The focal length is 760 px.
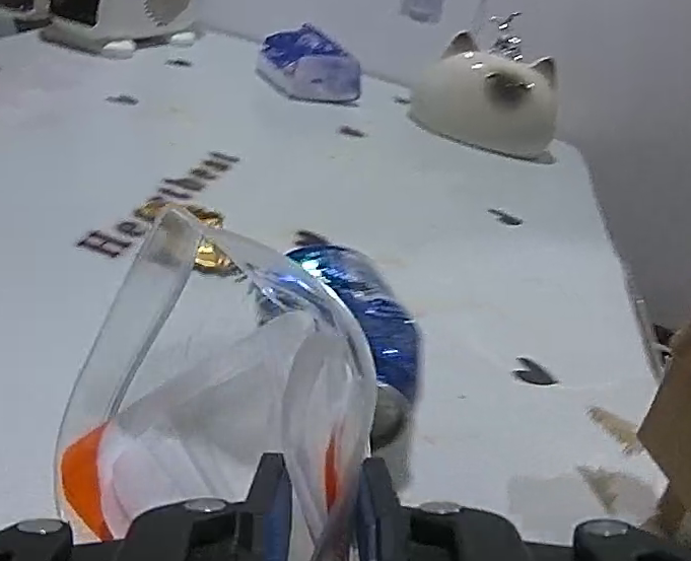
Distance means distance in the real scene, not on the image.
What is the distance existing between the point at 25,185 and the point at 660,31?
843mm

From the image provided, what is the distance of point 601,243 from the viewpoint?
2.204 feet

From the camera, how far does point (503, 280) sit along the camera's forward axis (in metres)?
0.535

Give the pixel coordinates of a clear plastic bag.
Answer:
[227,359]

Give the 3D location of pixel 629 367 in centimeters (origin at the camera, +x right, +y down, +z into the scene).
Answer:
(18.5, 5.6, 46.8)

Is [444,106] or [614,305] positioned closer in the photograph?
[614,305]

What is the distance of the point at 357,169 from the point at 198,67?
29.9cm

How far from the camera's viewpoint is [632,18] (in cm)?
94.2

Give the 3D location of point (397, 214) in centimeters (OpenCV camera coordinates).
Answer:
(4.1, -5.2, 59.7)

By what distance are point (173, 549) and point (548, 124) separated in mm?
835

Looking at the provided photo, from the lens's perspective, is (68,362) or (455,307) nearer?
(68,362)

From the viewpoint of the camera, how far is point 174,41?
0.923 meters

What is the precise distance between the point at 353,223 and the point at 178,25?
502mm

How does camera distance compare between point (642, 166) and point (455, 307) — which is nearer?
point (455, 307)

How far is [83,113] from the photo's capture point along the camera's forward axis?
62.0 cm

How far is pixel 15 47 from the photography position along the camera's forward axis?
76.7 centimetres

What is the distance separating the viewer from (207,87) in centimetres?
78.4

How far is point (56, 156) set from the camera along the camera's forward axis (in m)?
0.524
